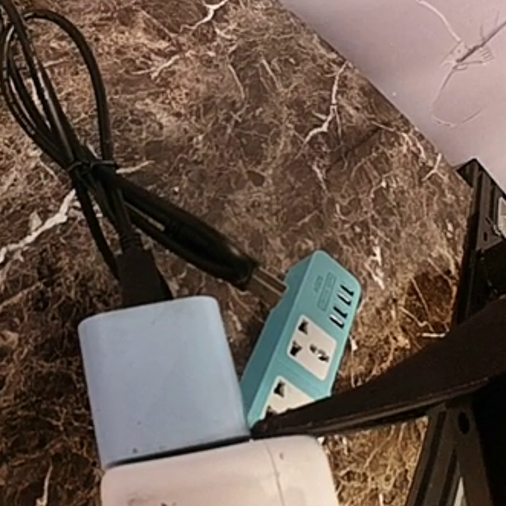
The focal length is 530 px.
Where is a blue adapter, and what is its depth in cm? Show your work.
Pixel: (162, 378)
Endpoints: (144, 305), (175, 450)
Apparent size = √((175 - 144)² + (450 - 305)²) = 148 px
Real size ≈ 4.0 cm
Distance = focal length · real size / apparent size = 530 · 4.0 / 148 = 14.3 cm
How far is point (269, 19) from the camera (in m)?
0.539
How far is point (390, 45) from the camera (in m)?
0.618
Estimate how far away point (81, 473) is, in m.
0.263
